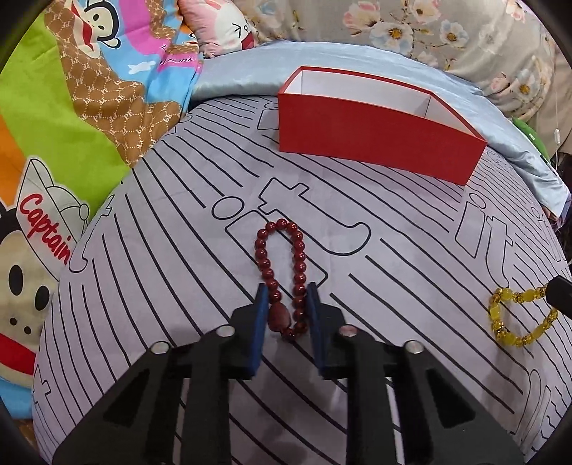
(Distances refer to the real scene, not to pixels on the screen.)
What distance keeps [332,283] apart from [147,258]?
0.438 feet

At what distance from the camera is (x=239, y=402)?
0.089 meters

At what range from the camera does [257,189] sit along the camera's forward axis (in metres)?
0.184

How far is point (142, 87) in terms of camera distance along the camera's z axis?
0.268 m

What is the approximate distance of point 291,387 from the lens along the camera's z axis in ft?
0.313

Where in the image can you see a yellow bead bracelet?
(501, 297)

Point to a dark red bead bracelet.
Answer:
[299, 247]

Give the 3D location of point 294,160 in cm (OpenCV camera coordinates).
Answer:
(0.8, -7.1, 21.0)

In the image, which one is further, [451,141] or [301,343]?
[451,141]

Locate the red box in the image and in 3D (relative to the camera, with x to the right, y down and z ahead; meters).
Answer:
[358,132], at (0.068, -0.094, 0.187)

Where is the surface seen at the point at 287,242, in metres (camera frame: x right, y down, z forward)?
(0.001, 0.007, 0.150)

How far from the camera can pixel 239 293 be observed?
0.420 ft

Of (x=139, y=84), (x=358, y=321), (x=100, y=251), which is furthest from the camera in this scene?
(x=139, y=84)

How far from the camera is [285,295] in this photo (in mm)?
127

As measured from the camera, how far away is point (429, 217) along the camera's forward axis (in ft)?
0.540

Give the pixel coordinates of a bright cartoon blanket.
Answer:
(72, 107)

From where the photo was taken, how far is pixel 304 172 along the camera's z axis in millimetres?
198

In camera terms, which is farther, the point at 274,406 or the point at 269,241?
the point at 269,241

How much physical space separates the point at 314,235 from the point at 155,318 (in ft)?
0.402

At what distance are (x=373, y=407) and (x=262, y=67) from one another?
21.05 inches

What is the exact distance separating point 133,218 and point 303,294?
0.160m

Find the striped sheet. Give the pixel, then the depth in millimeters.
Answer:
(179, 286), 129 millimeters
